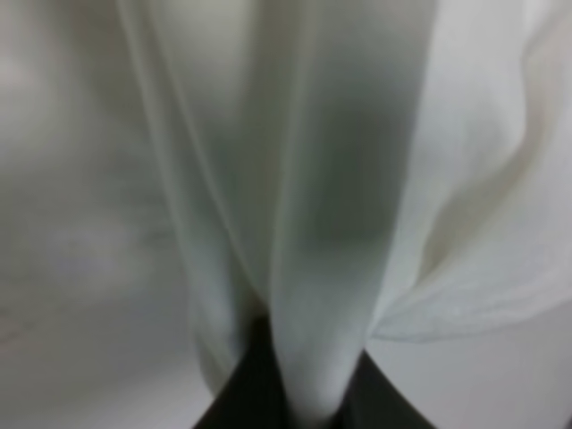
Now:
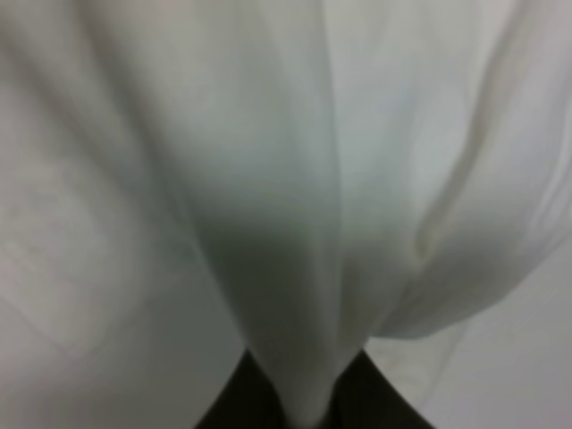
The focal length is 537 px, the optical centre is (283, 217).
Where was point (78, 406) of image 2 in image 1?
on the gripper
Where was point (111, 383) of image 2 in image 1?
on the gripper
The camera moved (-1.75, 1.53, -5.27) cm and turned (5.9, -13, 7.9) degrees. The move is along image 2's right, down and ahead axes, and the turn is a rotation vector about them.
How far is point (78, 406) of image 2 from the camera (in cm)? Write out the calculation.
In image 1: it moves with the camera, so can't triangulate
Depth by eye ~ 9.6 cm
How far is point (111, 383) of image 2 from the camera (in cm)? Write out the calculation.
In image 1: it moves with the camera, so can't triangulate
Depth by eye ~ 11.2 cm
